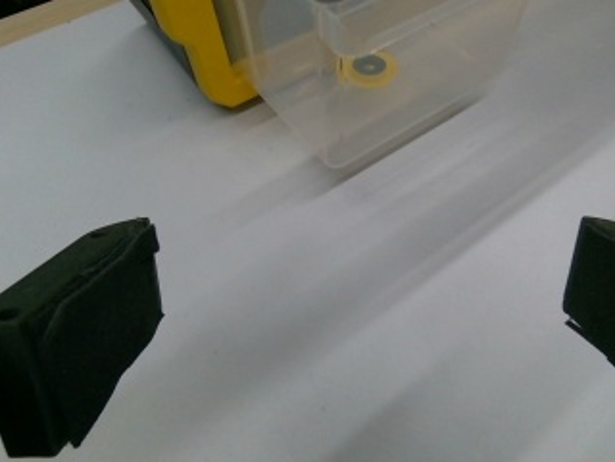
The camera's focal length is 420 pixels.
Looking at this photo, would you say the surface at [162, 407] is nearer to the camera than the surface at [312, 189]?
1. Yes 2. No
Answer: 1
Tell me the distance between the surface at [325, 382] and the surface at [35, 412].
1. 11.3 cm 2. 2.4 cm 3. 5.2 cm
Answer: 1
Along the viewing direction, how far away is the surface at [35, 412]?
1. 6.3 cm 2. 10.6 cm
Answer: 1
